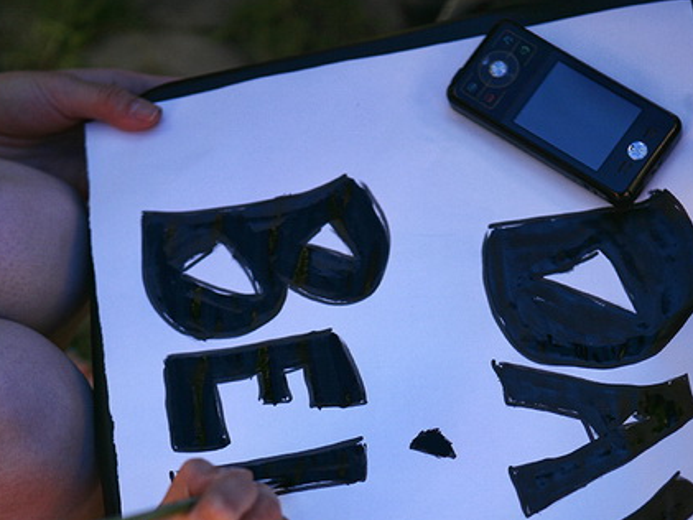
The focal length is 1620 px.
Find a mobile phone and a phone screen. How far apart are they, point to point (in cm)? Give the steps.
Mobile phone: at (563, 112), depth: about 75.2 cm
Phone screen: at (576, 116), depth: about 75.0 cm
Difference across the image: about 0.6 cm
Depth difference = 75.2 - 75.0 = 0.2 cm
Straight-line distance = sqrt(difference across the image^2 + depth difference^2) = sqrt(0.6^2 + 0.2^2) = 0.6 cm
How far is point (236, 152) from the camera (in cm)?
77.2
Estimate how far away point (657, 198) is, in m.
0.740
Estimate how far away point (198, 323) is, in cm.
75.1
